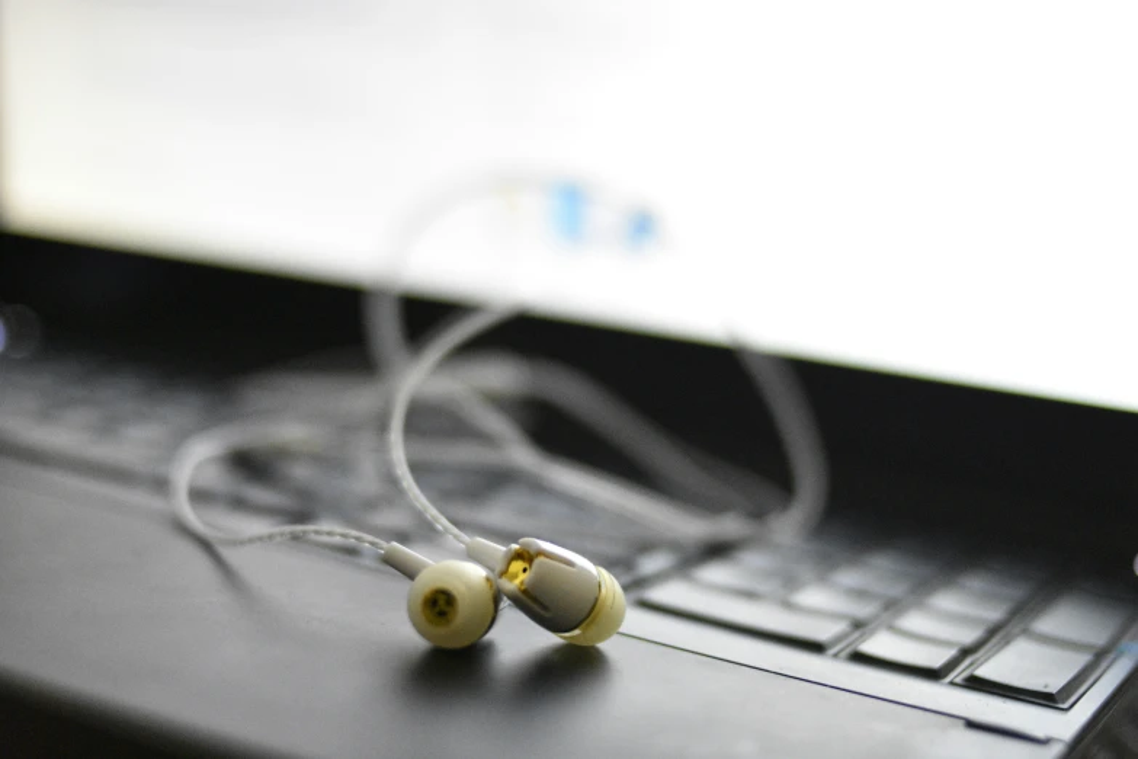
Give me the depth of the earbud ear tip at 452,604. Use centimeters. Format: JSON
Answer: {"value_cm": 23.3}
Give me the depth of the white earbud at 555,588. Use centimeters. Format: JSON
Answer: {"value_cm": 23.3}
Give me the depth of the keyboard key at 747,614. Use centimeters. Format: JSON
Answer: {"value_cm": 26.1}
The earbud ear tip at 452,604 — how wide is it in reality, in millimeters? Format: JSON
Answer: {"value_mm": 12}
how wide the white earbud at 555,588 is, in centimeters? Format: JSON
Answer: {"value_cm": 1.1}
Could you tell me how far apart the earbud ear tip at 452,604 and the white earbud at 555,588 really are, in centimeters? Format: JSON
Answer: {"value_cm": 1.4}
